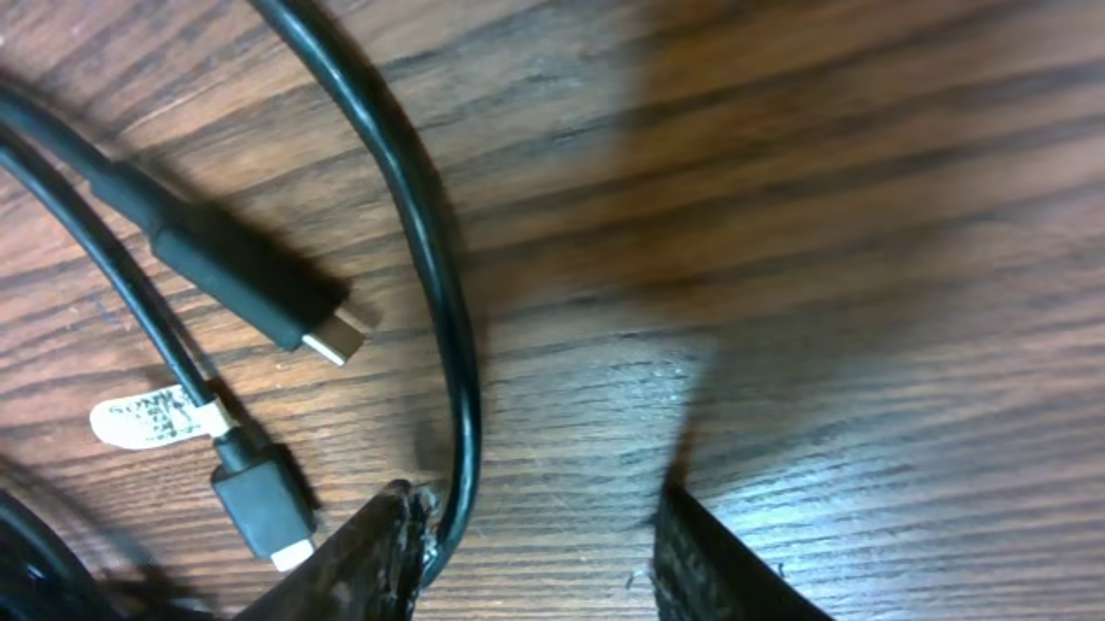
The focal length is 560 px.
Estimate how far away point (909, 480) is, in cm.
8.3
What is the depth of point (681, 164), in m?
0.066
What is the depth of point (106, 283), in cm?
9.5
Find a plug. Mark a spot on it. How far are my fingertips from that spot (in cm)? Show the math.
Where the fingertips would meet: pixel (546, 513), depth ≈ 9.5 cm
Plug: pixel (259, 492), depth ≈ 10.6 cm
Forward = object depth - fingertip depth = 10.6 - 9.5 = 1.1 cm
Right of the fingertips ≈ -5.5 cm
Down from the fingertips ≈ 0.0 cm
Straight-line distance = sqrt(forward^2 + right^2 + down^2) = sqrt(1.1^2 + (-5.5)^2 + 0.0^2) = 5.6 cm
